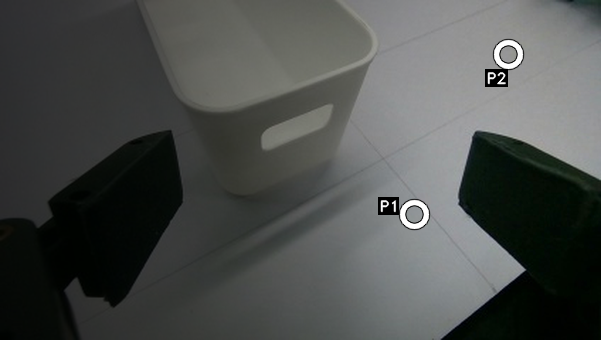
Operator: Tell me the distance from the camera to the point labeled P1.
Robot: 8.0 inches
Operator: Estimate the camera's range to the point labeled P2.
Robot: 11.5 inches
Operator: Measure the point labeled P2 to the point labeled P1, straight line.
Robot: 8.1 inches
